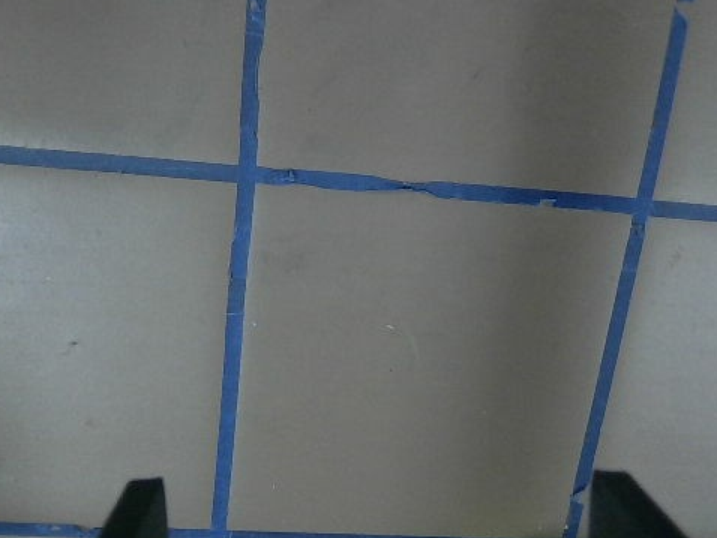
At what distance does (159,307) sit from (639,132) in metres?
0.301

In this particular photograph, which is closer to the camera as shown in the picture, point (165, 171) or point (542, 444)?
point (165, 171)

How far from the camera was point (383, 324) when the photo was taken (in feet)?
1.400

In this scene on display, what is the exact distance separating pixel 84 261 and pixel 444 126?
221 millimetres

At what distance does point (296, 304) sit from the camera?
416 mm

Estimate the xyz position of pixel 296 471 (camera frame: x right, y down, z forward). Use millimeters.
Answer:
(-40, 129, 449)

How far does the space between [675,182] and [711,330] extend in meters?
0.104

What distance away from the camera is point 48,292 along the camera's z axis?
395 millimetres

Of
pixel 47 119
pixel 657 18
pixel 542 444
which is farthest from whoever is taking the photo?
pixel 542 444

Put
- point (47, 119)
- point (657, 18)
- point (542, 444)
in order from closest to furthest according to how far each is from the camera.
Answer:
point (47, 119)
point (657, 18)
point (542, 444)

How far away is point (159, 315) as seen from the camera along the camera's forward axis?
407mm

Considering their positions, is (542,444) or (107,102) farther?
(542,444)

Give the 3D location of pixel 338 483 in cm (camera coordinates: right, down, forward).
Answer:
(-1.3, 13.8, 45.5)

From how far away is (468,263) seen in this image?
422 millimetres

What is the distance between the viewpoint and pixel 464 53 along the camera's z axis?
1.263 feet

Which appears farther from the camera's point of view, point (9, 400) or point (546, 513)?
point (546, 513)

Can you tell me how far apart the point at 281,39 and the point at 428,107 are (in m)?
0.090

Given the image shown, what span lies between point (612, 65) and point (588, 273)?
125mm

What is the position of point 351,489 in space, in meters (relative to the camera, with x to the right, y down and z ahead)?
(-0.005, 0.143, 0.458)

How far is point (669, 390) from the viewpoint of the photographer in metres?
0.465

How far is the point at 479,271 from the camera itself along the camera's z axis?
1.392ft

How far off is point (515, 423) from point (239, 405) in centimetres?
17.8

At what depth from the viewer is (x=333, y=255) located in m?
0.410
